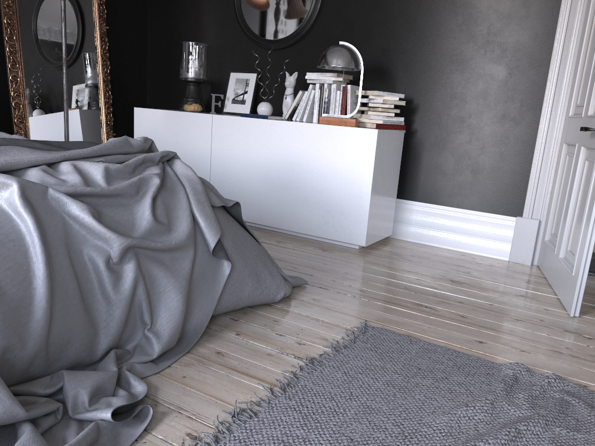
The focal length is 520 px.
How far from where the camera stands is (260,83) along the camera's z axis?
4.37 m

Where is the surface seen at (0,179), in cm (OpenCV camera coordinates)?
(-97, -17, 168)

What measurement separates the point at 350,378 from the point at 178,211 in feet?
3.27

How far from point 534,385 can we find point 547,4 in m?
2.73

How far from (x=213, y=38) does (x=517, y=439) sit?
443cm

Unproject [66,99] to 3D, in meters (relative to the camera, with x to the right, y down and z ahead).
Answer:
(-1.78, -1.03, 3.96)

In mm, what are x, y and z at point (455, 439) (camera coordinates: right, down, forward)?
(494, 647, 1613)

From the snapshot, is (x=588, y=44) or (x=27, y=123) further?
(x=27, y=123)

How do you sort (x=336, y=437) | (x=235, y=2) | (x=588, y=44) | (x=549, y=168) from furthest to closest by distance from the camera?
(x=235, y=2) → (x=549, y=168) → (x=588, y=44) → (x=336, y=437)

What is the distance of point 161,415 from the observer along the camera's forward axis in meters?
1.63

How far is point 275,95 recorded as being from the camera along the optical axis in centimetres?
469

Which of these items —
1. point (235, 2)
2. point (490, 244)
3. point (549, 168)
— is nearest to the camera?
point (549, 168)

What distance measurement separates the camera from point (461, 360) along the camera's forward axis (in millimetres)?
2157

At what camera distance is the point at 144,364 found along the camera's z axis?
186 cm

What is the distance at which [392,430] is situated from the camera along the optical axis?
64.4 inches

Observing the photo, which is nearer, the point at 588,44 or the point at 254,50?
the point at 588,44

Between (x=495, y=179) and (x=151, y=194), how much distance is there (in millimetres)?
2708

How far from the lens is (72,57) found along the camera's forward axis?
456 centimetres

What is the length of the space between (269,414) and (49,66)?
3.94 metres

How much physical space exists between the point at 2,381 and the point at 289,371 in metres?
0.97

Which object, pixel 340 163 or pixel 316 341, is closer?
pixel 316 341

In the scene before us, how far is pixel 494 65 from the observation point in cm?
372

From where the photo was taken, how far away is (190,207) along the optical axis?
2.25m
